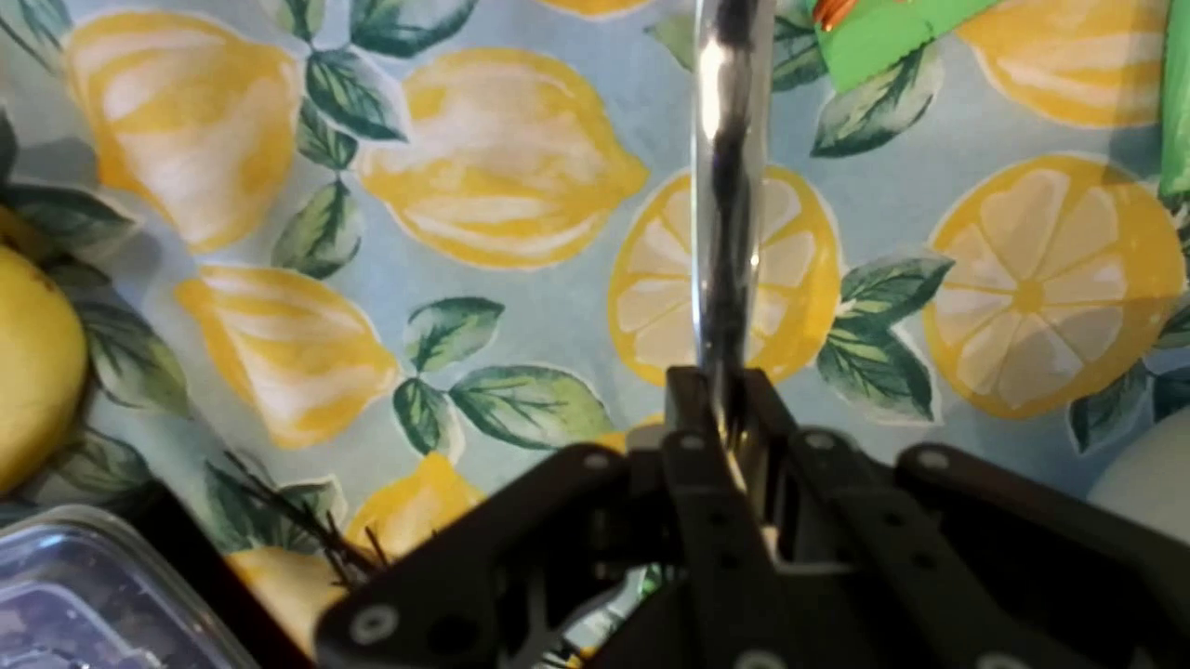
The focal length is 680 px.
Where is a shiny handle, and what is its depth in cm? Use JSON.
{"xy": [729, 187], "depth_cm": 15.3}
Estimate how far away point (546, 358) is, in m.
0.234
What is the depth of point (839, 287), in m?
0.216
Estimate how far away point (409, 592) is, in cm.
8.9
